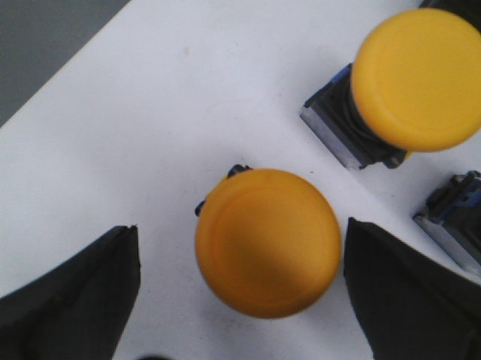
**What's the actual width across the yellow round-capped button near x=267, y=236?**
approx. 0.037 metres

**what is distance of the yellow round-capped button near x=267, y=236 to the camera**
approx. 0.094 metres

